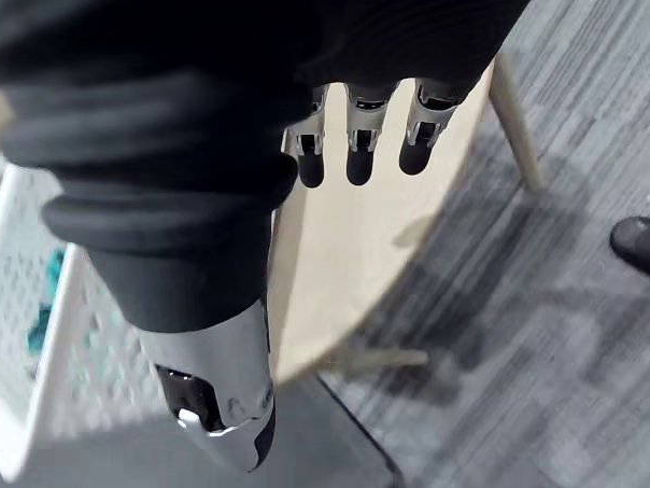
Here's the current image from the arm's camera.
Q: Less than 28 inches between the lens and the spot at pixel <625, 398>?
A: yes
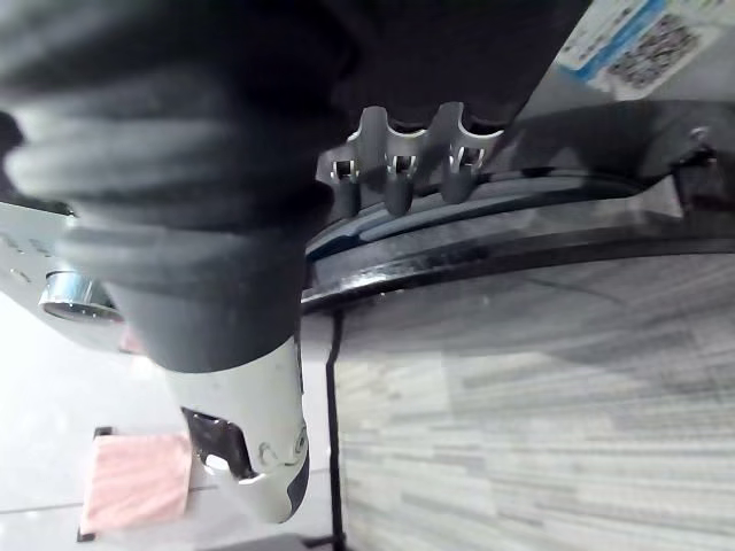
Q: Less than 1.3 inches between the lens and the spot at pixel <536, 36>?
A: no
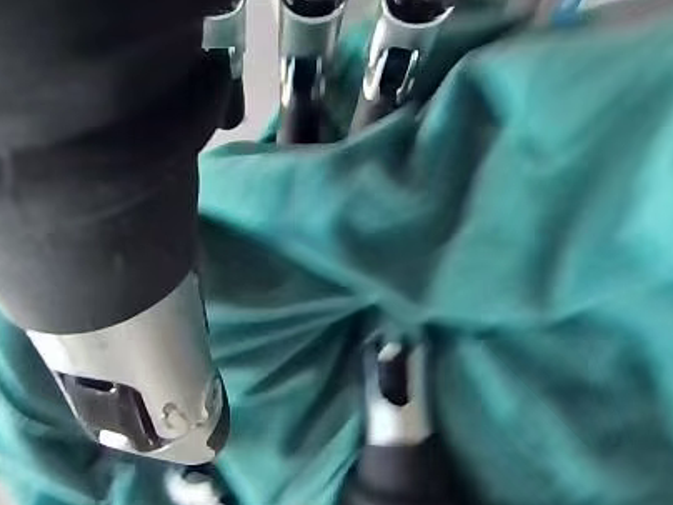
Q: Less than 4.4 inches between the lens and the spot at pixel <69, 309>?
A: yes
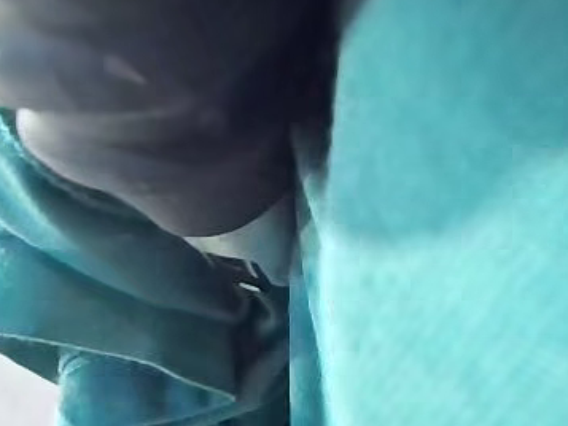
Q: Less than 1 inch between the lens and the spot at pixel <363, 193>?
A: no
